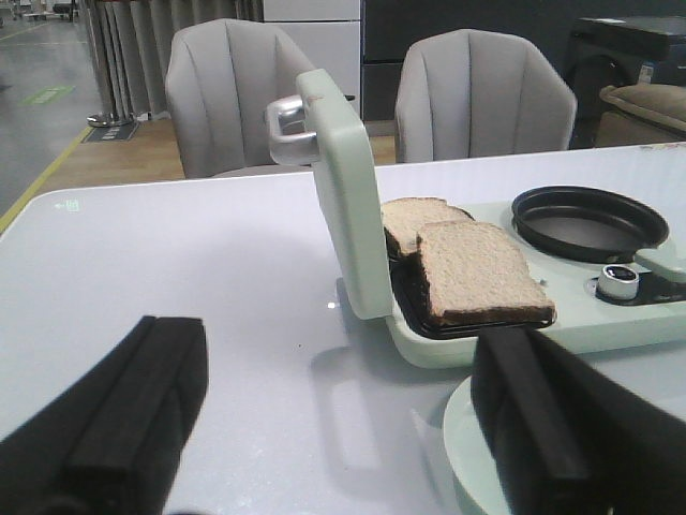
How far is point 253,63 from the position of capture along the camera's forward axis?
1684 mm

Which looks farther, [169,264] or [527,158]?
[527,158]

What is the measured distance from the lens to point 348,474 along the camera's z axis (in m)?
0.399

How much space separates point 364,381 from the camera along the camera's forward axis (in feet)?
1.578

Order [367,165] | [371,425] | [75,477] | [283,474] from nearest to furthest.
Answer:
[75,477]
[367,165]
[283,474]
[371,425]

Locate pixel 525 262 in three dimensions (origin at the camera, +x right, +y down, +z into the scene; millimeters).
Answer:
(175, 28, 506)

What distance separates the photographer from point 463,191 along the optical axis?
0.867m

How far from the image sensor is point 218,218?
0.784 m

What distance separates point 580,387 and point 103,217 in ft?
2.656

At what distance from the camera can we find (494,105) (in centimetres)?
143.7

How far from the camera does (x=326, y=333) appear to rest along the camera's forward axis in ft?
1.784

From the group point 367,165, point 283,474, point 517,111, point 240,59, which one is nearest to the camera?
point 367,165

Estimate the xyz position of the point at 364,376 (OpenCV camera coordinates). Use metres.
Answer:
(0.019, 0.132, 0.488)

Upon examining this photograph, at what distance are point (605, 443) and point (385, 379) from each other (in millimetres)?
421

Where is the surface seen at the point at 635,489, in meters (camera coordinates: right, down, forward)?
(0.038, 0.033, 0.069)

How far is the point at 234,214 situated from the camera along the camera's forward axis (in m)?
0.798

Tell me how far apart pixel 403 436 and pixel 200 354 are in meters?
0.363

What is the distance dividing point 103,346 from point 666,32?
2084 millimetres

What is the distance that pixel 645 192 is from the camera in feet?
2.824

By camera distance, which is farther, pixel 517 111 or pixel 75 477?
pixel 517 111

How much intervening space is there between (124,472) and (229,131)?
172.2cm

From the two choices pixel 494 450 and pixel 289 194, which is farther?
pixel 289 194

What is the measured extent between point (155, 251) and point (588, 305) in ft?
1.708
